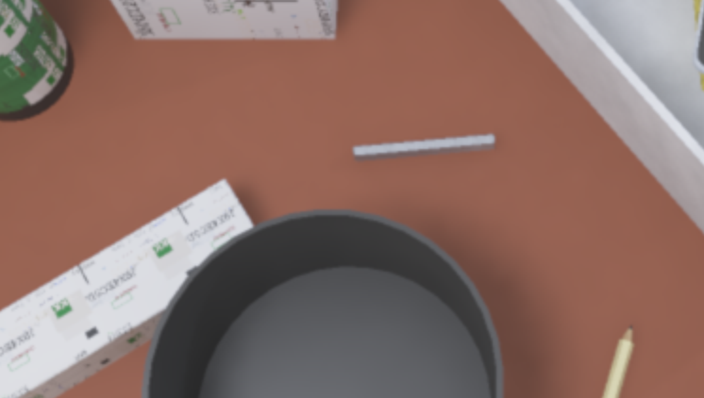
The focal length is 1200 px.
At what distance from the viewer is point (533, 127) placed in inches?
27.70

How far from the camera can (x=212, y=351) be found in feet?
2.215

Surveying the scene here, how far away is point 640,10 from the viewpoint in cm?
71.6

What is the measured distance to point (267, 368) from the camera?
0.673 metres

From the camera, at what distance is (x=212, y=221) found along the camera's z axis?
67.1cm

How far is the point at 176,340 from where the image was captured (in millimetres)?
616

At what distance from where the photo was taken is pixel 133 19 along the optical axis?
724mm
